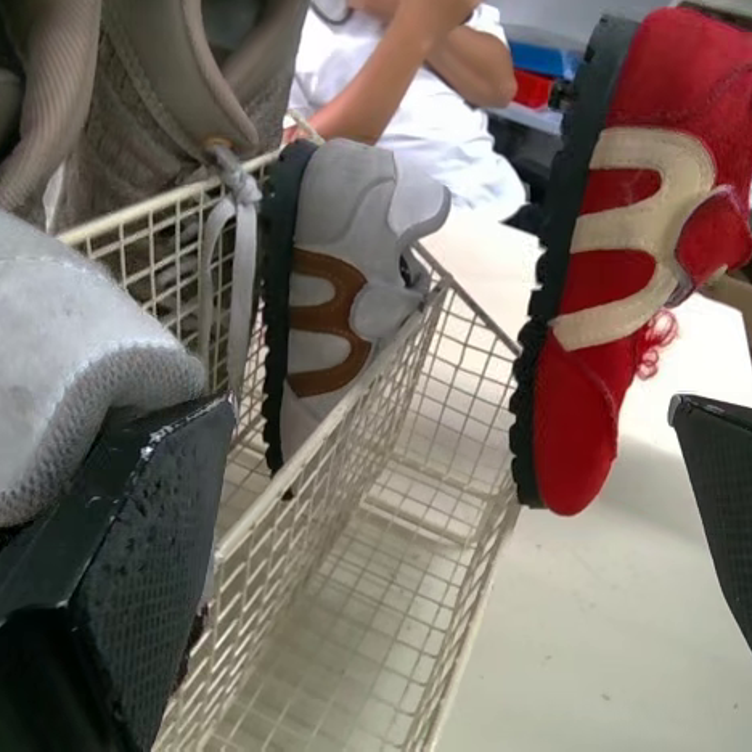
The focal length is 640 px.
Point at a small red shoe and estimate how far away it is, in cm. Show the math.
Pixel: (680, 105)
Endpoints: (516, 454), (732, 27)
Span in the image = √((732 - 516)² + (454 - 27)²) = 479 px
True span ≈ 13.8 cm
Depth = focal length · true span / span in the image = 640 · 13.8 / 479 = 18.4 cm
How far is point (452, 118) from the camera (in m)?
1.00
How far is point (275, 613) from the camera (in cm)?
24.8
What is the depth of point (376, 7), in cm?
84.4
